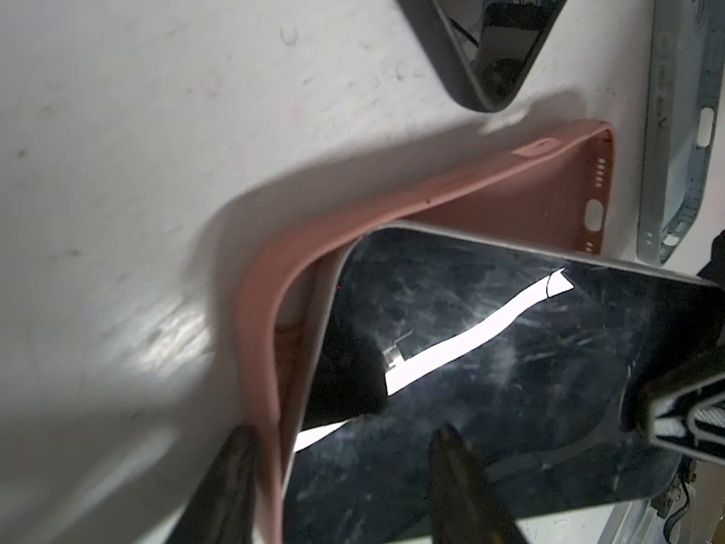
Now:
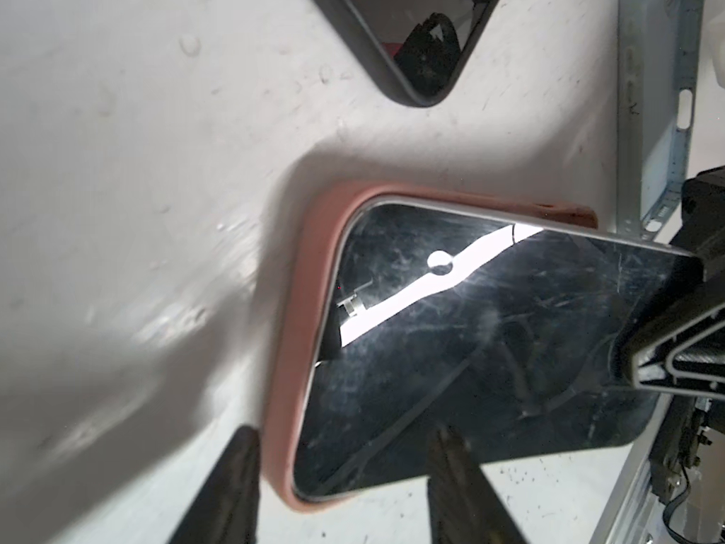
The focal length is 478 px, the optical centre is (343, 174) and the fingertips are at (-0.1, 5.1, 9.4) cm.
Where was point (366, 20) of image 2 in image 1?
[446, 20]
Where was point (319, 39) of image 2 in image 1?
[398, 37]
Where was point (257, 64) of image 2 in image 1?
[343, 56]
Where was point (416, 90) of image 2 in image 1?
[485, 94]
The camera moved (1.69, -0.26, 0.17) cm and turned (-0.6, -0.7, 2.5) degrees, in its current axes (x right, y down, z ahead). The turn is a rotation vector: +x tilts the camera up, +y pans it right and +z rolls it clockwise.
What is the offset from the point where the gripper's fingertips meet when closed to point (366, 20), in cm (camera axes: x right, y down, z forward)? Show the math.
Same point in image 1: (446, 20)
Lens distortion: small
With the camera's turn undone = (446, 20) rotated by (0.6, 0.7, -2.5) degrees = (446, 10)
Shift in x = 446 - 366 = 80 px
Pixels from centre = 446 - 343 = 103 px
Depth = (focal length × move right - pixels from centre × move ahead) / shift = (478 × 1.69 - 103 × 0.17) / 80 = (807.82 - 17.51) / 80 = 790.31 / 80 = 9.9 cm
Right of the camera ≈ 0.5 cm
Down from the camera ≈ -3.0 cm
Offset = (right, down, depth) - fingertips = (0.5, -3.0, 9.9) - (-0.1, 5.1, 9.4) = (0.6, -8.1, 0.5) cm
Would closing now pinch that exact spot? no
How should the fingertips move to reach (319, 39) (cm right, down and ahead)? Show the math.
Same point in image 1: (398, 37)
Lens distortion: small
With the camera's turn undone = (398, 37) rotated by (0.6, 0.7, -2.5) degrees = (398, 29)
Shift in x = 398 - 319 = 79 px
Pixels from centre = 398 - 343 = 55 px
Depth = (focal length × move right - pixels from centre × move ahead) / shift = (478 × 1.69 - 55 × 0.17) / 79 = (807.82 - 9.35) / 79 = 798.47 / 79 = 10.1 cm
Right of the camera ≈ -0.5 cm
Down from the camera ≈ -2.7 cm
Offset = (right, down, depth) - fingertips = (-0.5, -2.7, 10.1) - (-0.1, 5.1, 9.4) = (-0.4, -7.8, 0.7) cm
Would closing now pinch that exact spot? no
